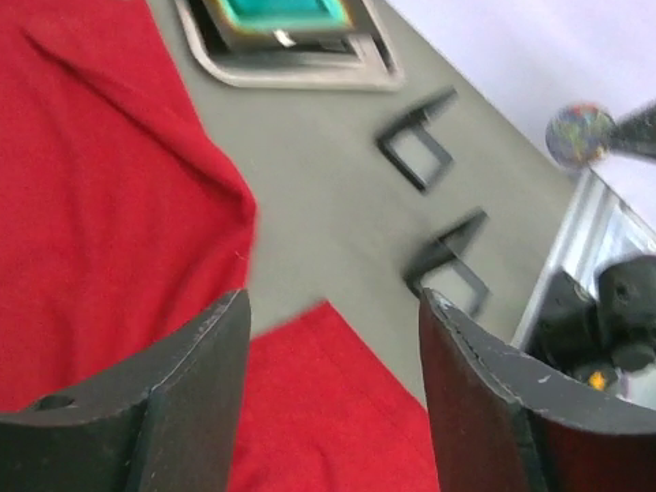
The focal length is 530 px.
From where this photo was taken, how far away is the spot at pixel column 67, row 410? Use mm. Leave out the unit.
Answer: 67
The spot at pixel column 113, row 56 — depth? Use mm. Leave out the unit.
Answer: 448
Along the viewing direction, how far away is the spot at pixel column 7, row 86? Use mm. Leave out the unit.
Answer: 394
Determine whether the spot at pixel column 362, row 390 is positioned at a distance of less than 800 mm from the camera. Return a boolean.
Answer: true
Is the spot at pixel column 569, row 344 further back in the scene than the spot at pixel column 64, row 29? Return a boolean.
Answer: true
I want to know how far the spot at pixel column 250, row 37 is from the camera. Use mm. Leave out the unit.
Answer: 516
